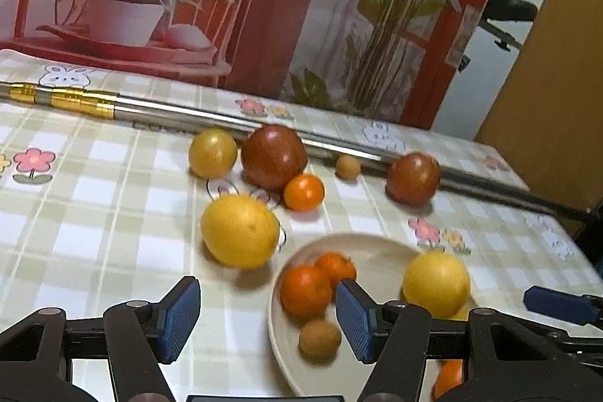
Input: Suppose you list the objects from nearest to farthest relative to the camera. Is the small brown fruit near column 319, row 338 listed later than the tiny brown fruit near column 348, row 167?
Output: no
Input: Moving from the yellow-green fruit near column 213, row 154 to the small brown fruit near column 319, row 338, does the horizontal pixel coordinate increase?
Output: yes
Input: In a depth visualization where nearer surfaces are drawn brighter, which would appear brighter, the small brown fruit near column 319, row 338 or the yellow-green fruit near column 213, row 154?
Output: the small brown fruit
Input: With y measured upward from the image's bottom edge, which of the yellow citrus or the yellow-green fruit near column 213, row 154 comes first when sorting by y descending?
Output: the yellow-green fruit
